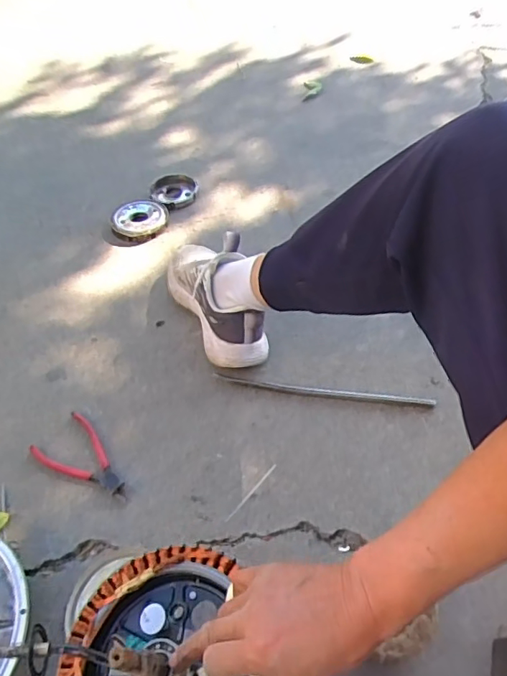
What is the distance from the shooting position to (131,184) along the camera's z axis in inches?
39.49

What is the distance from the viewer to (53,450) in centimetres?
67.4

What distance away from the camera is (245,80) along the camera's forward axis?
1.27 m

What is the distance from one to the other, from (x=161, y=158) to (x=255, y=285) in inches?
21.30

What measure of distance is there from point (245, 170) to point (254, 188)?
0.147ft

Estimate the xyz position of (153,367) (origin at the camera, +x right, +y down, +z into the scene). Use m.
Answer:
(-0.145, 0.043, 0.755)

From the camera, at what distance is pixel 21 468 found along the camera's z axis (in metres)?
0.66

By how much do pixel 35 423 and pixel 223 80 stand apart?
3.243 feet

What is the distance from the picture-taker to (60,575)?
0.59m

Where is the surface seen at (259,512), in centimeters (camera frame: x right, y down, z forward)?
(0.7, 21.0, 62.7)

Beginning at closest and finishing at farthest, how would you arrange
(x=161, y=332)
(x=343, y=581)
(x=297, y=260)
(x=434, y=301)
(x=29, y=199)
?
1. (x=343, y=581)
2. (x=434, y=301)
3. (x=297, y=260)
4. (x=161, y=332)
5. (x=29, y=199)

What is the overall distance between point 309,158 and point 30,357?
67.3 centimetres

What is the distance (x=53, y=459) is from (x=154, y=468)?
0.13m

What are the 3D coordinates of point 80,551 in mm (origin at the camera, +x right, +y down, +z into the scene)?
(-201, 248, 605)

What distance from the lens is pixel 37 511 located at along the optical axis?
24.89 inches

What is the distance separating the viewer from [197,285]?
0.74 meters

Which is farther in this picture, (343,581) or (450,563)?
(343,581)

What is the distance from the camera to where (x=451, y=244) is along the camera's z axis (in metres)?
0.40

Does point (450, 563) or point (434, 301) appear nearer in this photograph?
point (450, 563)

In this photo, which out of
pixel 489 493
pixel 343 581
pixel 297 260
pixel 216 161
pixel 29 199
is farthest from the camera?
pixel 216 161

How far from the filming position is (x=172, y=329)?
80.7 centimetres

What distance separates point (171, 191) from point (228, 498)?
61.4 cm

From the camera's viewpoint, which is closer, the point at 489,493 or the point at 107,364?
the point at 489,493
